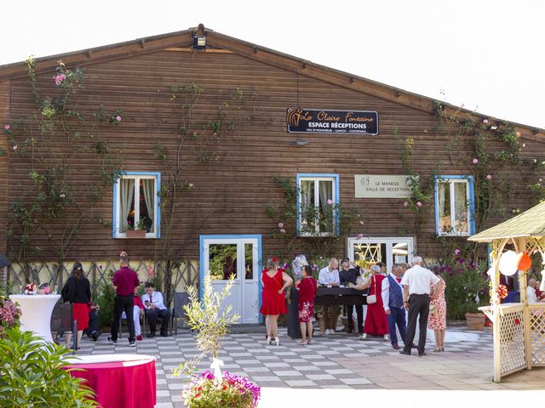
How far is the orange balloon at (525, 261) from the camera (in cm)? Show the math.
Endpoints: (524, 251), (524, 271)
Real span ≈ 28.1 cm
Span in the image = 271 − 251 = 20 px
Focal length ≈ 690 px
Depth = focal length × real span ÷ span in the image = 690 × 28.1 ÷ 20 = 969.5 cm
